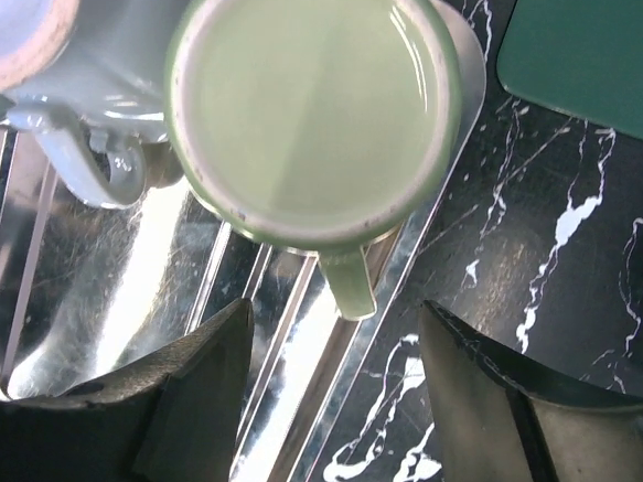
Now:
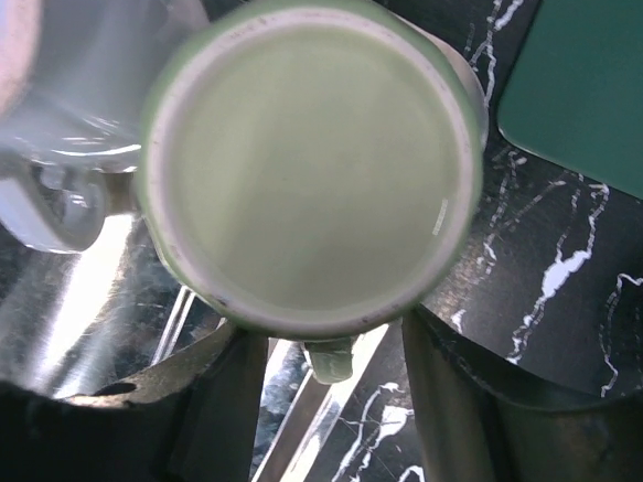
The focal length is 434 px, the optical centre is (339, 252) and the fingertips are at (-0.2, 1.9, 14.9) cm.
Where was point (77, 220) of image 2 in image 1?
[121, 180]
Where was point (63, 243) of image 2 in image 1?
[110, 197]
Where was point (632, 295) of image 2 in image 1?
out of view
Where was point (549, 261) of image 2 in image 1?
[561, 209]
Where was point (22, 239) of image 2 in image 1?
[76, 192]
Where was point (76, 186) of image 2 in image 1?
[118, 149]
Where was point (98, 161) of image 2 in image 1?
[136, 126]
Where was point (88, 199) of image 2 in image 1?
[129, 162]
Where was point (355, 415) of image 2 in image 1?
[378, 367]
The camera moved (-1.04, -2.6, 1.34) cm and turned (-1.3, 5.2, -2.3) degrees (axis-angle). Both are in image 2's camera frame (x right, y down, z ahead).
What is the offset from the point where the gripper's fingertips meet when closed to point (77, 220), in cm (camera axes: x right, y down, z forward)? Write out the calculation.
In image 1: (121, 180)
Lens distortion: small
With the camera's turn undone = (121, 180) rotated by (1.3, -5.2, 2.3) degrees = (72, 156)
Parallax in y = 156 - 220 = -64 px
Pixels from centre = 156 - 252 = -96 px
Depth = (focal length × move down - pixels from centre × move ahead) / parallax = (434 × (-2.6) - (-96) × 1.34) / (-64) = (-1128.4 - (-128.64)) / (-64) = -999.76 / (-64) = 15.6 cm
Right of the camera = (x - centre x) × depth / focal length = (77 - 339) × 15.6 / 434 = -9.4 cm
Down from the camera = (y - centre y) × depth / focal length = (220 - 252) × 15.6 / 434 = -1.2 cm
Offset = (right, down, depth) - fingertips = (-9.4, -1.2, 15.6) - (-0.2, 1.9, 14.9) = (-9.2, -3.1, 0.7) cm
Between the fingers? no
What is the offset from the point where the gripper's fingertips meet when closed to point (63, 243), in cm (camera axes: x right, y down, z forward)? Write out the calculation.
In image 1: (110, 197)
Lens distortion: small
With the camera's turn undone = (110, 197) rotated by (1.3, -5.2, 2.3) degrees = (59, 173)
Parallax in y = 173 - 243 = -70 px
Pixels from centre = 173 - 252 = -79 px
Depth = (focal length × move down - pixels from centre × move ahead) / parallax = (434 × (-2.6) - (-79) × 1.34) / (-70) = (-1128.4 - (-105.86)) / (-70) = -1022.54 / (-70) = 14.6 cm
Right of the camera = (x - centre x) × depth / focal length = (63 - 339) × 14.6 / 434 = -9.3 cm
Down from the camera = (y - centre y) × depth / focal length = (243 - 252) × 14.6 / 434 = -0.3 cm
Offset = (right, down, depth) - fingertips = (-9.3, -0.3, 14.6) - (-0.2, 1.9, 14.9) = (-9.1, -2.2, -0.3) cm
Between the fingers? no
